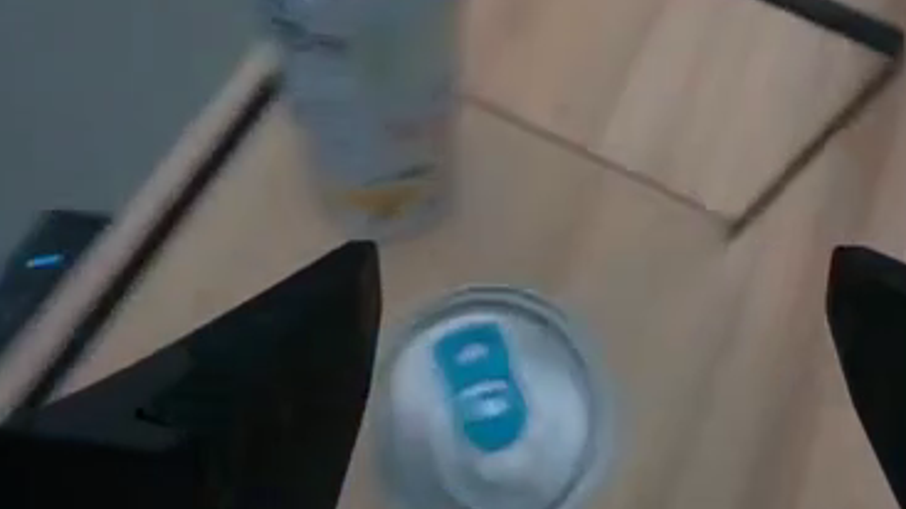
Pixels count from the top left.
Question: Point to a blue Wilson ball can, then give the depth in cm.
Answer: Not found

Question: Any blue-topped can in view? (Y/N)
Answer: Y

